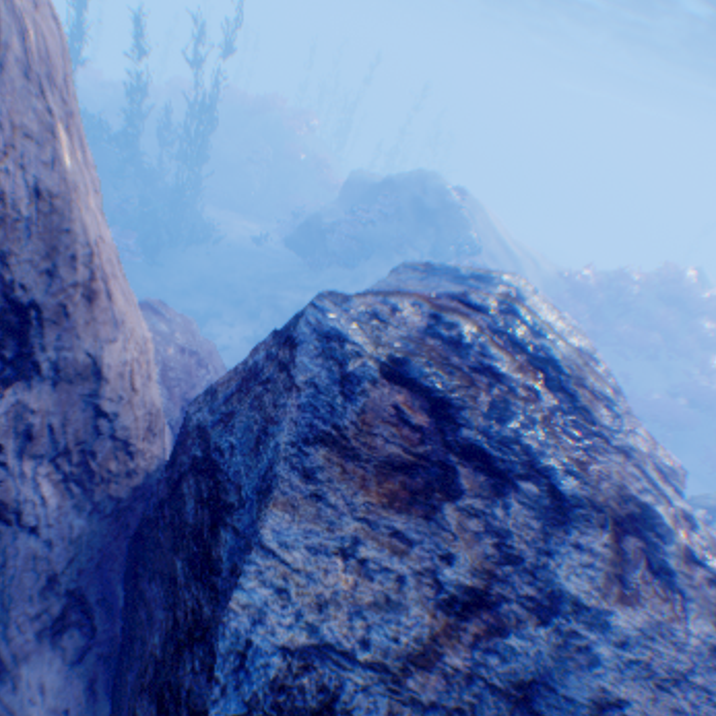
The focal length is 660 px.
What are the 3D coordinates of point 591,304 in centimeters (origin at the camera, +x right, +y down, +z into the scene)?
(804, -167, 2541)

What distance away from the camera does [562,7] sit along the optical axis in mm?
37879

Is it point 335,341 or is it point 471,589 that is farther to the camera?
point 335,341

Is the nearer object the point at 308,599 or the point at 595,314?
the point at 308,599

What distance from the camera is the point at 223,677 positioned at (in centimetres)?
265

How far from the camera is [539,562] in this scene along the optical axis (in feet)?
12.9

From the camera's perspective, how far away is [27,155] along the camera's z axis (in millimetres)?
3976

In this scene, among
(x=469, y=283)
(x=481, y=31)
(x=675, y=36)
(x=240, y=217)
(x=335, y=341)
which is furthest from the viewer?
(x=481, y=31)

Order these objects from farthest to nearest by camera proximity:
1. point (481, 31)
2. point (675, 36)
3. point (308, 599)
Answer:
point (481, 31) → point (675, 36) → point (308, 599)

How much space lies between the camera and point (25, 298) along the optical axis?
4.07 m

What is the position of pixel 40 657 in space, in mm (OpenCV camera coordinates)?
(-2264, 2129, 4199)

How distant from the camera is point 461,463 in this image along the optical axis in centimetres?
411

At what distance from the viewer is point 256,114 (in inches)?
1305

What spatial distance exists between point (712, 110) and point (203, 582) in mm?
61927

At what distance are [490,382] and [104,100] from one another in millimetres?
34899

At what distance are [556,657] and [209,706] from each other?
2023 mm

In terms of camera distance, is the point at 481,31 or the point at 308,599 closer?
the point at 308,599

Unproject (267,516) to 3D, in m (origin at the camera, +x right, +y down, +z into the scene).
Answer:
(-0.47, 0.82, 3.25)

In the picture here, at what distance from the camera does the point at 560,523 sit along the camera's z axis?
4.17 meters

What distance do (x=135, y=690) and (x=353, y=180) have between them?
2424cm

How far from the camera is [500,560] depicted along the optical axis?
382 cm

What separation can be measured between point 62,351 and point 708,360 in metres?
24.1

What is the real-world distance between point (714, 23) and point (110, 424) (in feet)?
108
